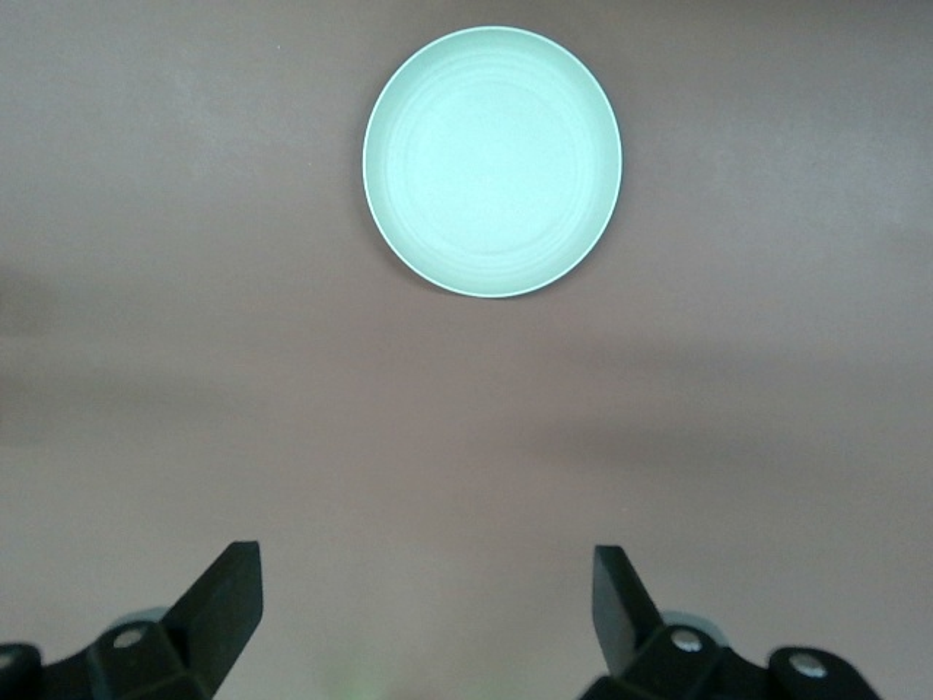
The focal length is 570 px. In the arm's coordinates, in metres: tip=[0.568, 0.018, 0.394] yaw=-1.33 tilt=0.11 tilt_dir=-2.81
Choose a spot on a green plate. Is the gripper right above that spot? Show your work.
Green plate: pixel (493, 145)
Where the gripper would land: (450, 324)
Error right in the image ≈ 0.041 m
Error up in the image ≈ 0.164 m
Image right, in the arm's axes = (cos(yaw), sin(yaw)) = (cos(-1.33), sin(-1.33)) = (0.238, -0.971)
Image up, in the arm's axes = (-sin(yaw), cos(yaw)) = (0.971, 0.238)
Move = error right × image right + error up × image up = 0.041 × (0.238, -0.971) + 0.164 × (0.971, 0.238) = (0.169, -0.001) m
New position = tip + move = (0.568, 0.018) + (0.169, -0.001) = (0.737, 0.017) m
Length of the move = √(0.169² + (-0.001)²) = 0.169 m
Lined up (within 0.02 m)? 0.169 ≥ 0.02, so no
